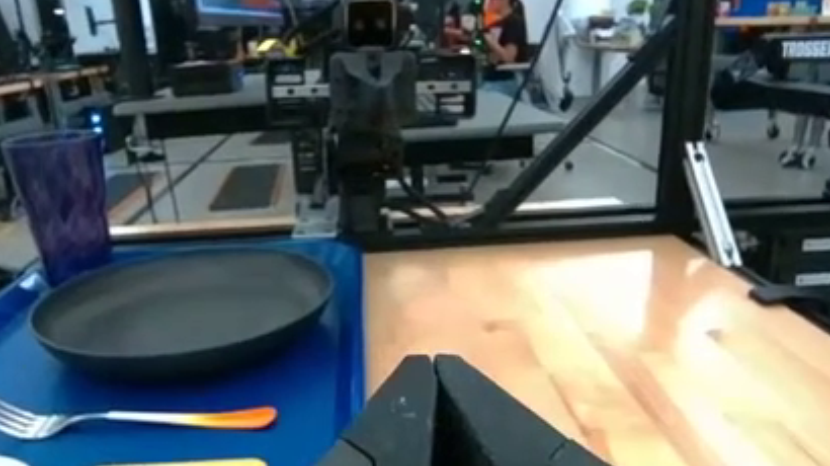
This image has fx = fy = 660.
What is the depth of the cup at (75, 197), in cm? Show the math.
Actual span ≈ 7.6 cm
Endpoints: (27, 214), (104, 188)
Span in the image = sqrt((104 - 27)^2 + (214 - 188)^2) = 81 px
Depth = focal length * actual span / span in the image = 660 * 7.6 / 81 = 61.9 cm
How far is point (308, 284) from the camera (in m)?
0.595
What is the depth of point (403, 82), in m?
0.558
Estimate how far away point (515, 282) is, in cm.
64.0
